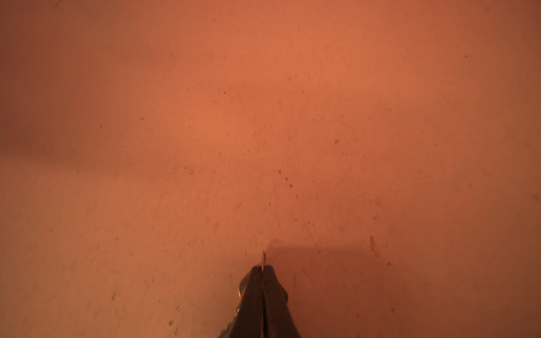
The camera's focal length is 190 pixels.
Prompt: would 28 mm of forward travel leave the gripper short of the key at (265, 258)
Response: no

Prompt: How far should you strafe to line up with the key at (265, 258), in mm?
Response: Probably 4 mm right.

